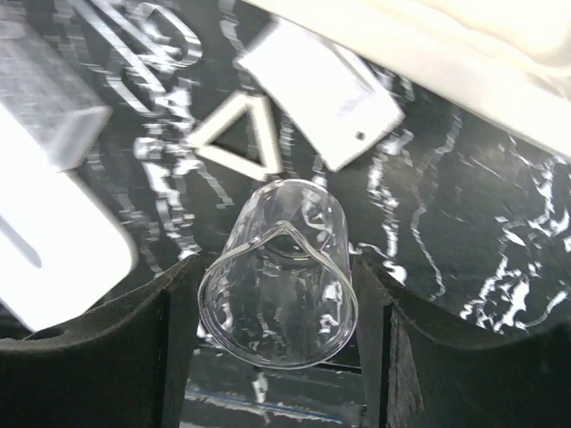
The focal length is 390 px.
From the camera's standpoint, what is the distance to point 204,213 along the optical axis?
1.080 feet

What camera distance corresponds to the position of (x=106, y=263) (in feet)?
1.232

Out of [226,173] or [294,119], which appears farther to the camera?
[226,173]

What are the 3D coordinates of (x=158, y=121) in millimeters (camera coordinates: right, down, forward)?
(-100, -73, 308)

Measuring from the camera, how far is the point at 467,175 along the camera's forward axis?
245 mm

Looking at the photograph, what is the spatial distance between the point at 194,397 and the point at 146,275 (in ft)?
1.058

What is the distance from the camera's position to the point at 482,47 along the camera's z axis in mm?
210

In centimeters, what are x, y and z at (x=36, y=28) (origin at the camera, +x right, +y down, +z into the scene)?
(-19.7, -14.7, 31.1)

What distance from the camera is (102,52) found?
300 mm

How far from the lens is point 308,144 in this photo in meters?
0.273

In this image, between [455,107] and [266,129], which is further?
[266,129]

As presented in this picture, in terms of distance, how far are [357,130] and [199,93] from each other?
0.120 meters

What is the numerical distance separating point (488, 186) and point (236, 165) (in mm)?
175

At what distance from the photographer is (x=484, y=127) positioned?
230mm

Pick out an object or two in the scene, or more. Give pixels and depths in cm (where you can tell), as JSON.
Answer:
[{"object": "bin", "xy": [544, 80]}, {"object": "tabletop", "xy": [473, 232], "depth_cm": 25.8}, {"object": "clear beaker", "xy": [294, 223]}]

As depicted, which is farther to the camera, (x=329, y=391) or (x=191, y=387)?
(x=329, y=391)

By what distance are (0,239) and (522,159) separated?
19.05 inches

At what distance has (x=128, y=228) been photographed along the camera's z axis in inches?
14.44
